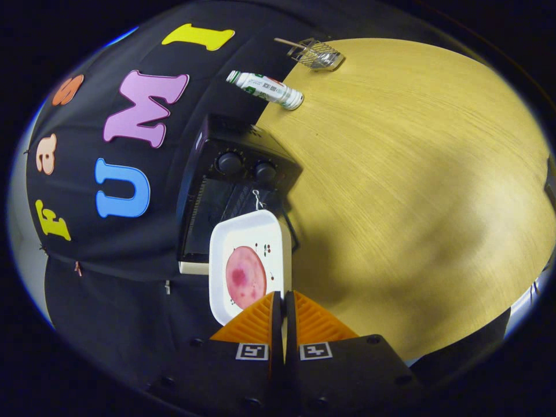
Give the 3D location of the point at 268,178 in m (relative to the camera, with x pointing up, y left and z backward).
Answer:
(0.057, 0.016, -0.313)

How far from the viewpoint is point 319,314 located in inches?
3.97

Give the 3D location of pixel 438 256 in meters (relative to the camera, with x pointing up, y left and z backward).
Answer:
(-0.054, -0.162, -0.134)

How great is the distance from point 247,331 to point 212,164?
0.252 meters

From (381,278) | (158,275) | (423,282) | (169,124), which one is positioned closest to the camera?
(423,282)

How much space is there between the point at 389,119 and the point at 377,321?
31.2 centimetres

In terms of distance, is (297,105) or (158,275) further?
(158,275)

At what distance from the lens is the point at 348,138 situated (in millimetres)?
273

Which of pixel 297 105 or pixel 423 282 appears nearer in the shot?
pixel 423 282

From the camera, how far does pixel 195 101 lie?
572 millimetres

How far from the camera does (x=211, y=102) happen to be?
59.9 centimetres

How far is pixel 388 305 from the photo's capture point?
0.546ft

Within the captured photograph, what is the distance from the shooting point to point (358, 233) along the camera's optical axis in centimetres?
23.3

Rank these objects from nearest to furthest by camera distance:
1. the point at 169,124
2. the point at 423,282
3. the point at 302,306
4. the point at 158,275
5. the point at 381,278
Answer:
the point at 302,306 → the point at 423,282 → the point at 381,278 → the point at 169,124 → the point at 158,275

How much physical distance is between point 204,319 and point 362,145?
1195 mm

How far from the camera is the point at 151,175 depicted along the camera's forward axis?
2.228 feet

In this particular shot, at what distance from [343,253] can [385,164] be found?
152 millimetres

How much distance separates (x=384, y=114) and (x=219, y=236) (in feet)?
1.017

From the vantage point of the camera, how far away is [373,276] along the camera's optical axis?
0.198m

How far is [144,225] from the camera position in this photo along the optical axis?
0.775m

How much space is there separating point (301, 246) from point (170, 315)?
1.040 m

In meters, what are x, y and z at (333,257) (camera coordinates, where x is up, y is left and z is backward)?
(-0.082, -0.082, -0.262)

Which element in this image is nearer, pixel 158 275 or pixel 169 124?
pixel 169 124
